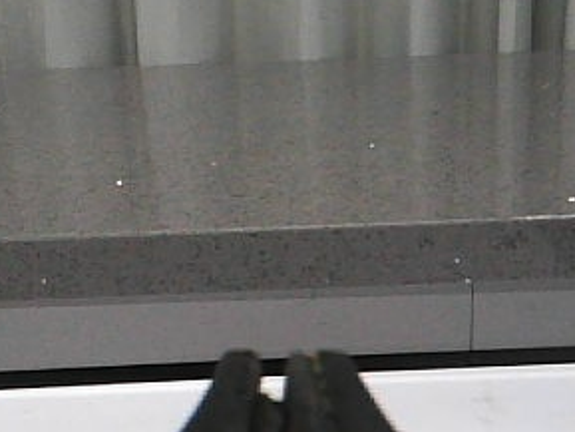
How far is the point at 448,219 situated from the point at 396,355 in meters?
0.097

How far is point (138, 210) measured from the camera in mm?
612

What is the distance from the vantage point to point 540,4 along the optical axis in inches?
40.89

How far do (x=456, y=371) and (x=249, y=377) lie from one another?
499 mm

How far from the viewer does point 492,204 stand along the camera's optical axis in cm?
59.7

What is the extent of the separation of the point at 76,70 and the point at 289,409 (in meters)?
1.008

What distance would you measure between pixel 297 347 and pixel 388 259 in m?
0.084

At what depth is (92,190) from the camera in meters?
0.657

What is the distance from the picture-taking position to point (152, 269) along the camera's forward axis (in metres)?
0.578

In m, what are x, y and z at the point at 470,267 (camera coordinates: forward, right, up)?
(0.578, 0.109, -0.031)

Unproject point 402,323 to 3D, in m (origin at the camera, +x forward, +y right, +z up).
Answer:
(0.602, 0.071, -0.066)

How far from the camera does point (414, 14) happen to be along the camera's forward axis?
1.017 m

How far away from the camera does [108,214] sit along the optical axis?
61.0cm

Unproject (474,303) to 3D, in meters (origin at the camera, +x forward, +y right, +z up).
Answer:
(0.598, 0.115, -0.054)

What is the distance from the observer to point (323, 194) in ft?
2.062

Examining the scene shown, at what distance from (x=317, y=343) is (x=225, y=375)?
1.625ft

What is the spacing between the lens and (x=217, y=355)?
0.602 meters

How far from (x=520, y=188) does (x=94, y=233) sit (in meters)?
0.269
